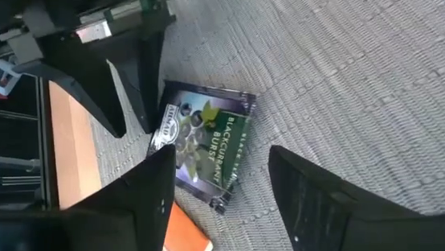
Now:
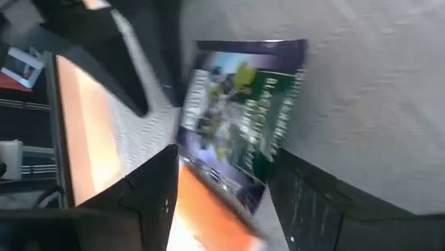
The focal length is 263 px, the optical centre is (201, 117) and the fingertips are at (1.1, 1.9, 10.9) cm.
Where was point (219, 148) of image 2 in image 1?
[191, 167]
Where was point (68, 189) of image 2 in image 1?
[53, 201]
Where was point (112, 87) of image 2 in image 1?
[95, 113]
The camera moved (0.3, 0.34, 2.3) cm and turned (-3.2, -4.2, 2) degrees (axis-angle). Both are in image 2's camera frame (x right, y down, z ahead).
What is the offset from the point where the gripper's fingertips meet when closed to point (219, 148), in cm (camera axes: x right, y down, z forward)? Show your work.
In image 1: (191, 167)
Lens distortion: small
With the camera's turn undone = (191, 167) rotated by (3.2, 4.2, -2) degrees = (212, 152)
Shift in x = 212 - 219 = -7 px, too small to triangulate
Estimated depth ~ 11.9 cm
Right of the camera = (x - centre x) * depth / focal length = (219 - 201) * 11.9 / 263 = 0.8 cm
Down from the camera = (y - centre y) * depth / focal length = (148 - 117) * 11.9 / 263 = 1.4 cm
Offset = (right, down, depth) - fingertips = (0.8, 1.4, 11.9) - (1.1, 1.9, 10.9) = (-0.3, -0.5, 1.0) cm
Between the fingers? maybe
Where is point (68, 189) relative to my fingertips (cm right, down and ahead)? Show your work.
In image 1: (53, 201)
Lens distortion: small
With the camera's turn undone = (53, 201) rotated by (3.2, 4.2, -2) degrees = (82, 187)
Shift in x = 82 - 68 = 14 px
Pixels from centre = 82 - 201 = -119 px
Depth = (focal length * move right - pixels from centre * move ahead) / shift = (263 * 0.3 - (-119) * 2.3) / 14 = (78.9 - (-273.7)) / 14 = 352.6 / 14 = 25.2 cm
Right of the camera ~ -12.9 cm
Down from the camera ~ 6.9 cm
Offset = (right, down, depth) - fingertips = (-12.9, 6.9, 25.2) - (1.1, 1.9, 10.9) = (-14.0, 5.0, 14.3) cm
Between the fingers? no
